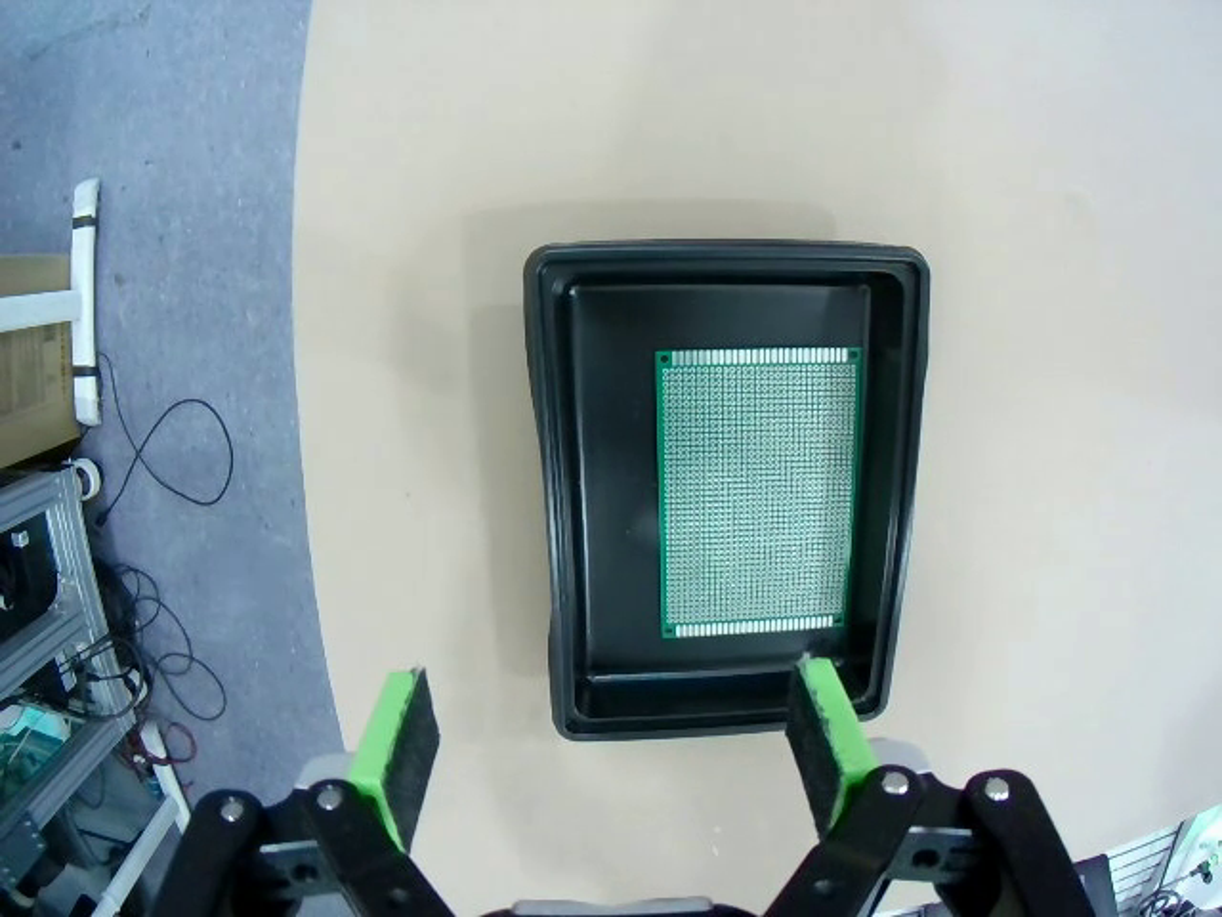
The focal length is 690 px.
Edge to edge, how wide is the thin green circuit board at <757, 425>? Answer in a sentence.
Edge to edge, the thin green circuit board at <757, 425> spans 79 millimetres.
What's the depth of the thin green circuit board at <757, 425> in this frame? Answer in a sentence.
As far as I can tell, the thin green circuit board at <757, 425> is 257 millimetres from the camera.
